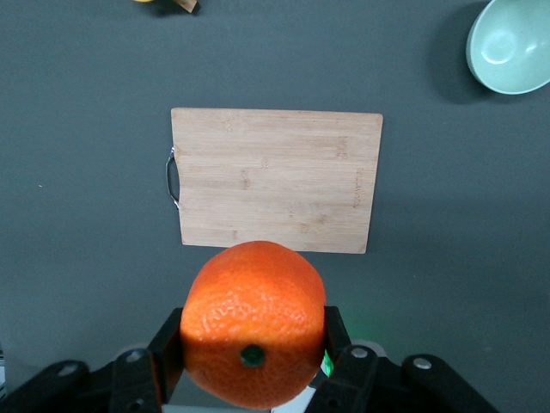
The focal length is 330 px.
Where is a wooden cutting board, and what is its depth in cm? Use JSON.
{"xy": [284, 176], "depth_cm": 54.7}
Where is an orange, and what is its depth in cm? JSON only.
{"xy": [253, 324], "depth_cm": 12.7}
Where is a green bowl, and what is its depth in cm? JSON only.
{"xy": [509, 38], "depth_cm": 46.1}
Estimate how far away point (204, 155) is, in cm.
54.3
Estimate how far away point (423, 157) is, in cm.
53.7
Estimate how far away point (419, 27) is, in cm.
47.4
